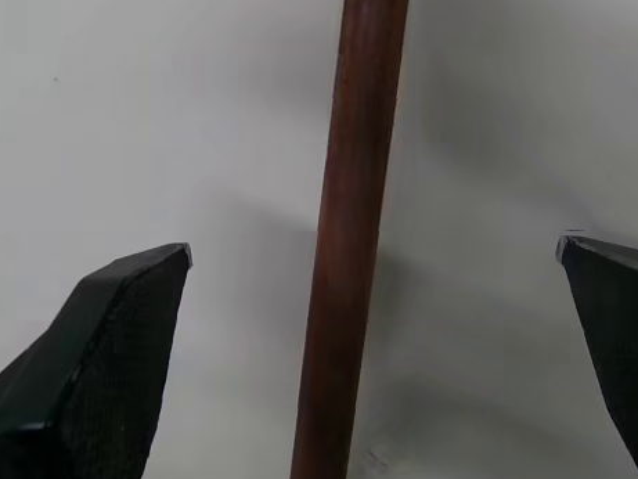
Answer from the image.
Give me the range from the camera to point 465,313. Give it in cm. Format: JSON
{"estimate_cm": 11.0}

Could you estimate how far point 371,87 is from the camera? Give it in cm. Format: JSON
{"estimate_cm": 8.5}

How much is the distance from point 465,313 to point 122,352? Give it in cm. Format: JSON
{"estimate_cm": 6.7}

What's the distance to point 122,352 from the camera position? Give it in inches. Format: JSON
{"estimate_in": 2.8}

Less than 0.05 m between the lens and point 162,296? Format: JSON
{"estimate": false}

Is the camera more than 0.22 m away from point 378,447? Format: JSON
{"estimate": false}

